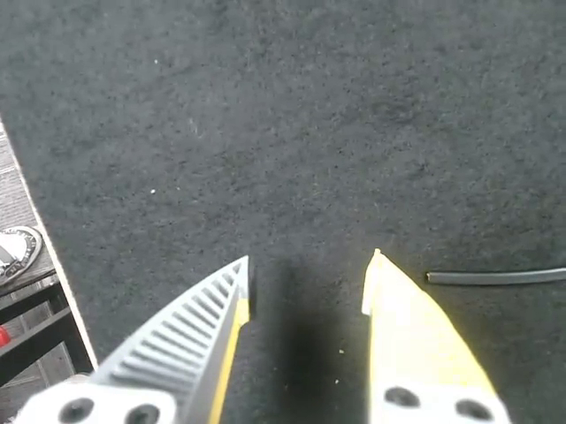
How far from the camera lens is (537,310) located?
0.469ft

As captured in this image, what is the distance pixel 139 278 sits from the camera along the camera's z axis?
0.505ft

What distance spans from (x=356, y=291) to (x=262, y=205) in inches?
1.86

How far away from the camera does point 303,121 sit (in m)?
0.142

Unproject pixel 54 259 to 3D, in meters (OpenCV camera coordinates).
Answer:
(-0.084, 0.020, 0.155)

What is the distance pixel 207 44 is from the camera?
14.2cm

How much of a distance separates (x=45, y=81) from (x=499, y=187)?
0.544 feet

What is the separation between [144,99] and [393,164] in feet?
0.302

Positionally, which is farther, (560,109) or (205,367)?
(560,109)

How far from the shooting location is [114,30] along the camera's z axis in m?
0.144

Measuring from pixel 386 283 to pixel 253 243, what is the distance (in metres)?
0.053

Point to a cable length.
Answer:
(495, 277)

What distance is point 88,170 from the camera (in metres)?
0.151

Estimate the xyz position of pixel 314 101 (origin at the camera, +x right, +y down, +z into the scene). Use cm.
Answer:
(1.5, -3.7, 14.1)

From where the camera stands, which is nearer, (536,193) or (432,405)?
(432,405)

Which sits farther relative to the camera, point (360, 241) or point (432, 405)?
point (360, 241)

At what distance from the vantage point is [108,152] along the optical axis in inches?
5.88

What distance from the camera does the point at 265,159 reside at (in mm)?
145
